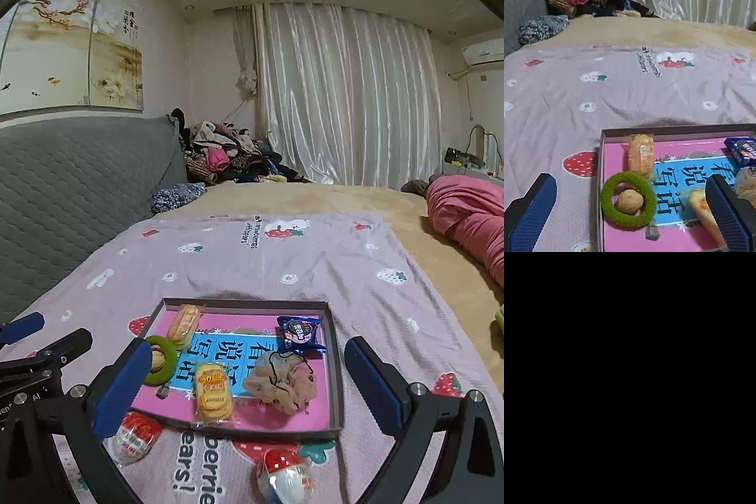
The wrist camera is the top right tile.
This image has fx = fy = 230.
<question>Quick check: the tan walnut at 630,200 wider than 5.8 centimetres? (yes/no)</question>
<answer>No</answer>
